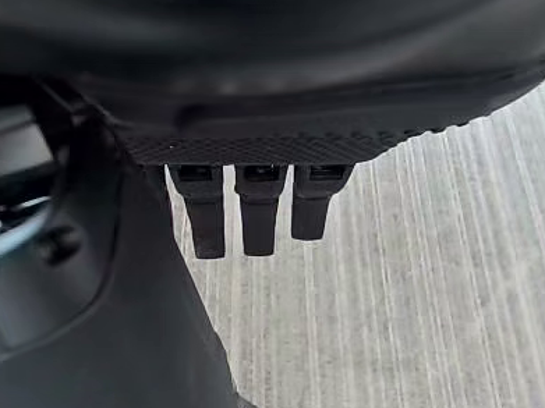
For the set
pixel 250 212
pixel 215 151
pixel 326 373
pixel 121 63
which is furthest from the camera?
pixel 326 373

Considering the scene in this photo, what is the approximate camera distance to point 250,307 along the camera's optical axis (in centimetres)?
66.5

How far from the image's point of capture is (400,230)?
0.676 metres

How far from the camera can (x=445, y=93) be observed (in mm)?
64

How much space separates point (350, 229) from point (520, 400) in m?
0.318

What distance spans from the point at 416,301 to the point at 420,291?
0.053ft

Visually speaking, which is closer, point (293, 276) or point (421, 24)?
point (421, 24)

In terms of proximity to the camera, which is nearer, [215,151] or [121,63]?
[121,63]

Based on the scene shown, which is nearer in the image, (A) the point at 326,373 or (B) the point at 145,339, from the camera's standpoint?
(B) the point at 145,339

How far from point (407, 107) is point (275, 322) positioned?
2.037ft

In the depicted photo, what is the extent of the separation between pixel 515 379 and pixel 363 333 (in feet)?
0.668

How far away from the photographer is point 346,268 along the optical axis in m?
0.667

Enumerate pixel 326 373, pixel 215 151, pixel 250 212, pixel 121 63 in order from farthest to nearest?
pixel 326 373, pixel 250 212, pixel 215 151, pixel 121 63

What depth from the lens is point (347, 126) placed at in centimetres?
6.9

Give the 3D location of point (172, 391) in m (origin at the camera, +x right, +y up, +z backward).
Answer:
(-0.017, -0.032, -0.071)

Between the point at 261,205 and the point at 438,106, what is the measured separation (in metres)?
0.088

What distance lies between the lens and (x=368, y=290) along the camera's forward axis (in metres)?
0.652

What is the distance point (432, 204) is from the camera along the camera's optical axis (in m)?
0.685

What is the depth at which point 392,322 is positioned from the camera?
2.077 ft

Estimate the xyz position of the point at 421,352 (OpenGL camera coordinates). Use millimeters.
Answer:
(211, -213, -616)

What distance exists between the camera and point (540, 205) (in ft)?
2.186

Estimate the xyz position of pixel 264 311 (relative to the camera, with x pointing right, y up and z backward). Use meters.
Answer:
(-0.014, -0.169, -0.661)

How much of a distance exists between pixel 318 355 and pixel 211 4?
0.638 m
